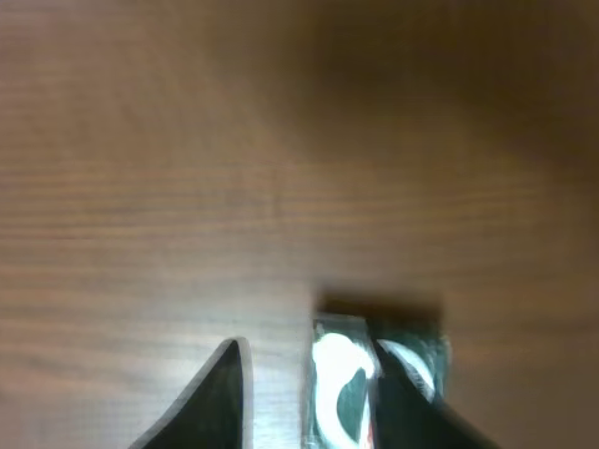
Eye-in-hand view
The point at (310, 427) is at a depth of 21.1 centimetres.
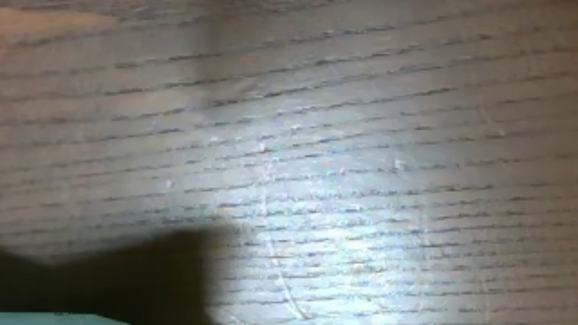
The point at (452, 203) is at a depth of 13.4 centimetres.
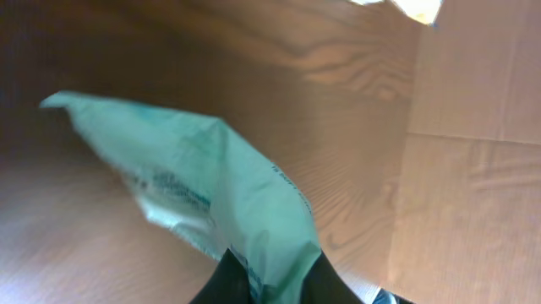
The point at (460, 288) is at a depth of 56.8 centimetres.
